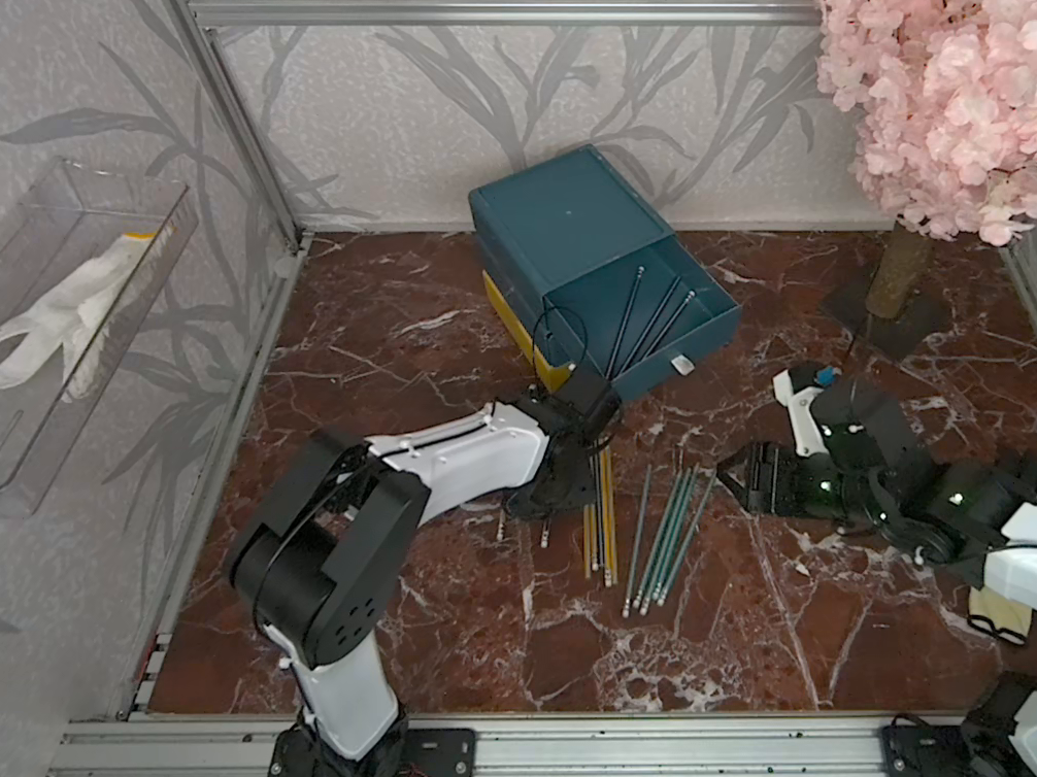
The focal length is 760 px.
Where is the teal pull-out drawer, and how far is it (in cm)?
(637, 317), 92.5 cm
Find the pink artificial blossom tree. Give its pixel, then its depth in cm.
(995, 39), 62.2 cm
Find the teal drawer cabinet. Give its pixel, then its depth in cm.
(545, 225), 93.5 cm
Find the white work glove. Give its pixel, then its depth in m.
(76, 317), 0.648 m
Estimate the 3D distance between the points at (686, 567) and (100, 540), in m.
0.649
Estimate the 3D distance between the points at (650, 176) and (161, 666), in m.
0.890
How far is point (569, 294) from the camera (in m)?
0.865
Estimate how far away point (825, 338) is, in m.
1.102
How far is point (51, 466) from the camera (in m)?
0.613
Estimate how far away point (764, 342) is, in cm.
109.2
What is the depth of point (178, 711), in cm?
78.9
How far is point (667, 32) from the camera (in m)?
1.011
